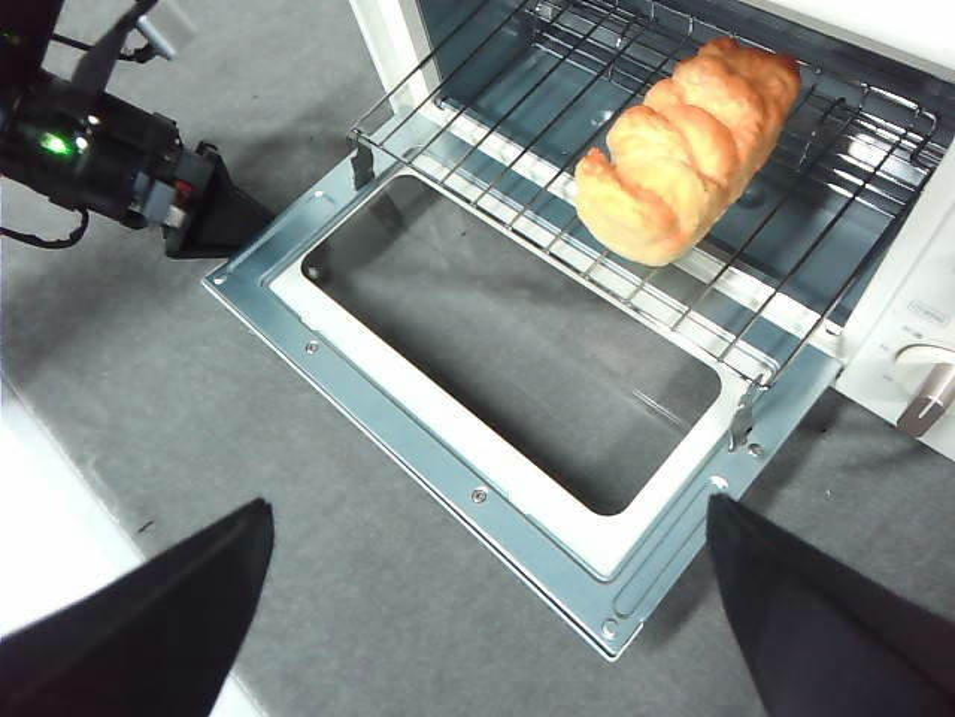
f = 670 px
[request] The bread @ (x=688, y=148) doesn't move. Which way, right or left, does the rack @ (x=857, y=156) need to travel in the image to reach it?
[A] left
[B] right
[reply] A
[request] camera frame: the location of the rack @ (x=857, y=156) relative to the oven @ (x=572, y=392), as left/right, up/down, forward/back distances?
[A] 6 inches to the left, then 5 inches up, then 0 inches back
[B] 6 inches to the right, then 5 inches down, then 0 inches back
[C] 6 inches to the left, then 5 inches down, then 0 inches back
[D] 6 inches to the right, then 5 inches up, then 0 inches back
[reply] D
[request] The bread @ (x=688, y=148) won't move. To reach it, does the oven @ (x=572, y=392) go up or down in the image?
[A] up
[B] down
[reply] A
[request] Is the width of the bread @ (x=688, y=148) greater than 1 inch?
[A] Yes
[B] No
[reply] A
